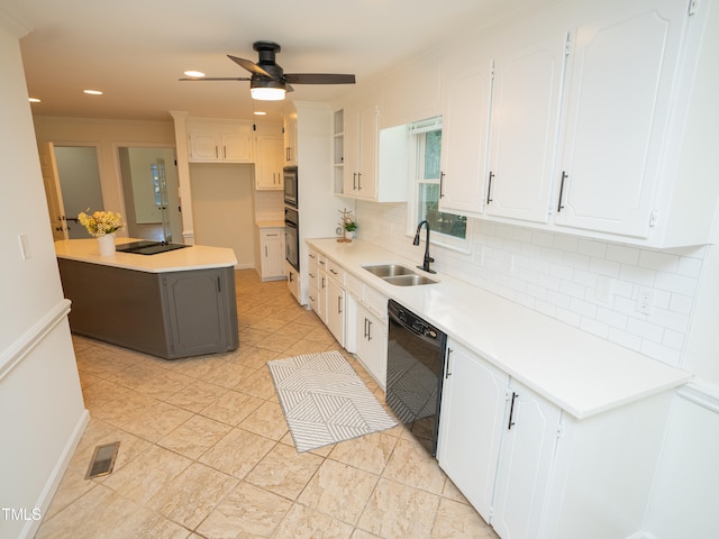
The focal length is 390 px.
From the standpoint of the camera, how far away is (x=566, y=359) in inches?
65.0

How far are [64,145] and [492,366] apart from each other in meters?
6.80

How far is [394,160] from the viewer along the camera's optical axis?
342cm

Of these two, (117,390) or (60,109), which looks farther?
(60,109)

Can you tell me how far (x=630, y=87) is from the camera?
54.2 inches

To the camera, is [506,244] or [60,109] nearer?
[506,244]

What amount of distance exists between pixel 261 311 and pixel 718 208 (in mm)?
4340

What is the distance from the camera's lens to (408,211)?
3545 mm

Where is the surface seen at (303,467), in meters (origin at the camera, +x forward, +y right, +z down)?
(2.26, -0.32, 1.16)

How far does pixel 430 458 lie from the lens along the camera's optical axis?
7.64ft

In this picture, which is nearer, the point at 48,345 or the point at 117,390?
the point at 48,345

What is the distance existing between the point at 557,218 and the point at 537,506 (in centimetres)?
118

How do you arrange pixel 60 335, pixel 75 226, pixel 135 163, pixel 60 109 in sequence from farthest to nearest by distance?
pixel 135 163 → pixel 75 226 → pixel 60 109 → pixel 60 335

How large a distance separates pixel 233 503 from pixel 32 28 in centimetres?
285

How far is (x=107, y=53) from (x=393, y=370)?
2.94 metres

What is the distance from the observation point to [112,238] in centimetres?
368

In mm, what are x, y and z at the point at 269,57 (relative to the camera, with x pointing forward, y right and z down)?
(2537, -592, -1387)

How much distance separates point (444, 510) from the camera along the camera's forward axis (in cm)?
197

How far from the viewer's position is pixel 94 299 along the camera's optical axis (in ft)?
12.3

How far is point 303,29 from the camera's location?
2.25 metres

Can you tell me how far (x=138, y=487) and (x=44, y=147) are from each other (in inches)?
222

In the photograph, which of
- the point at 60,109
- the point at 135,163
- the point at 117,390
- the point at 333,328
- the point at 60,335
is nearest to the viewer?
the point at 60,335

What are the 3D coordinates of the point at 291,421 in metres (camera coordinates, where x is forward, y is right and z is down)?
(2.69, -0.47, 1.06)
